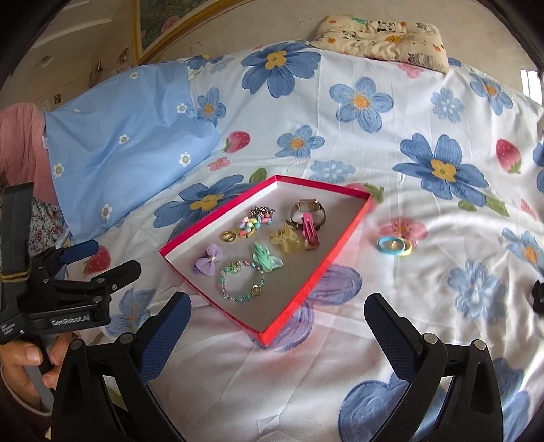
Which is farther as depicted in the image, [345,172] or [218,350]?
[345,172]

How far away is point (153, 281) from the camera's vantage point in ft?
0.927

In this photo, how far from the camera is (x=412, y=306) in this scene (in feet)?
0.604

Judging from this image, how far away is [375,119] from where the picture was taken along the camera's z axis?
466 millimetres

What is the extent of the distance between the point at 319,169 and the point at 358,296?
370 mm

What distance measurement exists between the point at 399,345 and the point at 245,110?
74.8 centimetres

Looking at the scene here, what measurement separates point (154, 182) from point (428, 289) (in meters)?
0.710

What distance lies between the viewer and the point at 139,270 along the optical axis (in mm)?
160

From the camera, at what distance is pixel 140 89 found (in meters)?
0.583

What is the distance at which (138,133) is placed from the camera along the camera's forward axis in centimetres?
61.7

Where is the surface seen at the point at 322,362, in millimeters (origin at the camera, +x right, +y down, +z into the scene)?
(41, 114, 157)

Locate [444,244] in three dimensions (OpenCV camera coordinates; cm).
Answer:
(25.6, 1.7, 24.2)

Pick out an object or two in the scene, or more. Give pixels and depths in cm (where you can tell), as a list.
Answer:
- beaded bracelet [241,282]
- watch [307,207]: 34.3 cm
- purple bow tie [208,262]
- yellow clip [287,240]: 27.4 cm
- gold ring [228,236]
- pink clip [310,230]: 29.0 cm

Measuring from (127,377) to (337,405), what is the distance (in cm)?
15.1

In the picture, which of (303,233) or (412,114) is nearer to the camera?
(303,233)

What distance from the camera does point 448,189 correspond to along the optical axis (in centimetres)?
35.4

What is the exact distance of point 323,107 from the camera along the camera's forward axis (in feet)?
1.683

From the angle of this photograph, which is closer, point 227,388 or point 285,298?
point 227,388
